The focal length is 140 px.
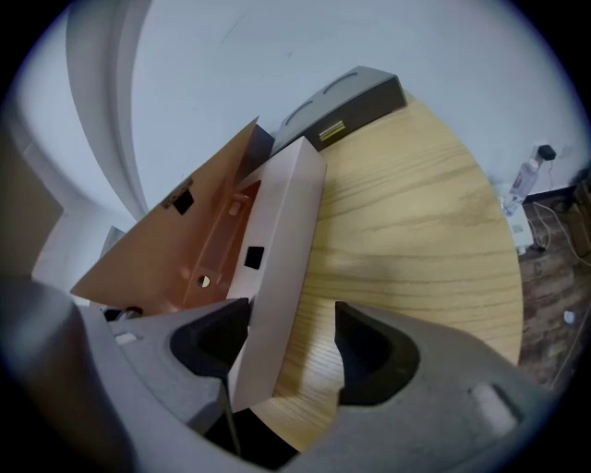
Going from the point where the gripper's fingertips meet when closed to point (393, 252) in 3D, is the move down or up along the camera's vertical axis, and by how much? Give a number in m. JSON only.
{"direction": "up", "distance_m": 0.040}

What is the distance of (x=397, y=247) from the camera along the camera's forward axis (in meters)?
0.09

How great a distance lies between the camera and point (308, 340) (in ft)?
0.37

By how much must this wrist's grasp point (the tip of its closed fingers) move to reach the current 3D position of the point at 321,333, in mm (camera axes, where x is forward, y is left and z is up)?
(1, -30, -34)

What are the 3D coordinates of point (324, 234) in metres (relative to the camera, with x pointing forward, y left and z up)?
(0.147, -0.031, 0.001)

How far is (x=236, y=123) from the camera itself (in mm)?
341

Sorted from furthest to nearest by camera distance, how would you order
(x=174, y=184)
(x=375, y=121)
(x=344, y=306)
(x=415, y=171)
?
(x=174, y=184), (x=375, y=121), (x=415, y=171), (x=344, y=306)

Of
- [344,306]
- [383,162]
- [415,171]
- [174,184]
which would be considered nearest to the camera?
[344,306]

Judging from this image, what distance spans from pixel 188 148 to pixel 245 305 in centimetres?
67.6

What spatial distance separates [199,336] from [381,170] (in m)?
0.18

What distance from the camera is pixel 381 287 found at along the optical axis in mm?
91

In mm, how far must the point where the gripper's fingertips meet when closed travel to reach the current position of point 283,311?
13

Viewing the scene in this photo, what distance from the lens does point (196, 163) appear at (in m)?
0.52

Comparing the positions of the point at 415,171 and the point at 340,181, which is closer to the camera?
the point at 415,171

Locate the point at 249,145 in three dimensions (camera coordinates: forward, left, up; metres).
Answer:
(0.279, 0.105, 0.206)

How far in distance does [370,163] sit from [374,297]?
0.447 feet

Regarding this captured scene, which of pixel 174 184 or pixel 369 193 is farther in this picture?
pixel 174 184

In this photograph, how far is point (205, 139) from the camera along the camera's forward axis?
1.307 feet

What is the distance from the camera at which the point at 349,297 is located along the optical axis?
10.5 centimetres

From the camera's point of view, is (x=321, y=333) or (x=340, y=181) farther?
(x=340, y=181)

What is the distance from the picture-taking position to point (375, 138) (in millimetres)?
140

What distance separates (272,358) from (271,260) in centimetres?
9.2

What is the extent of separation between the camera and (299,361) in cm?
10.8

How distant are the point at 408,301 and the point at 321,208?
126mm

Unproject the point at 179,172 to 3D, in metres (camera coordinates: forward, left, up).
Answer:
(0.584, 0.623, 0.339)

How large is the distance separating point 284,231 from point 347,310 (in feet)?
0.24

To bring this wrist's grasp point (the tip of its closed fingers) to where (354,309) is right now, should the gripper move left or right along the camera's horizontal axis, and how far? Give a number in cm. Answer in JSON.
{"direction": "right", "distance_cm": 3.9}
